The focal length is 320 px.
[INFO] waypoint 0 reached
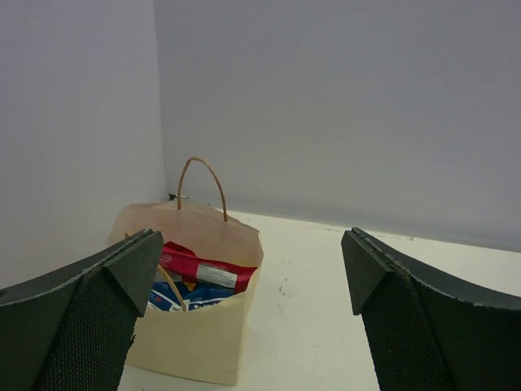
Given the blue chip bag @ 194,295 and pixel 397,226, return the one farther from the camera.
Farther: pixel 397,226
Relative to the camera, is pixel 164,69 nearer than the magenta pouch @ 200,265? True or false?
false
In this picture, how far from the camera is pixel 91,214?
Looks like 53.2 centimetres.
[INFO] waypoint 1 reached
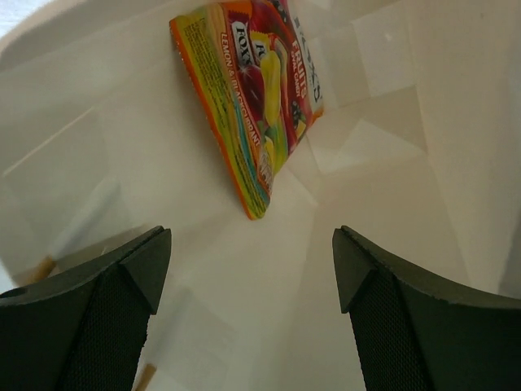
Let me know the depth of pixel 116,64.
Somewhere near 13.6 centimetres.
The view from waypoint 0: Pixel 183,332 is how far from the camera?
Approximately 42.6 centimetres.
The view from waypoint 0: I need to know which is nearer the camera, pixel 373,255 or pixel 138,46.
Pixel 373,255, it seems.
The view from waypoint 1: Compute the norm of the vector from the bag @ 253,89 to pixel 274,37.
Close to 4.5 centimetres.
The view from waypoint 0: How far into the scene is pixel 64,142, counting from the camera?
About 43.2 centimetres from the camera.
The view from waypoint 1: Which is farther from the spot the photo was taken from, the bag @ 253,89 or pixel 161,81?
the bag @ 253,89
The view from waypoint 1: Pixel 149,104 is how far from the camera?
Looks like 15.2 centimetres.
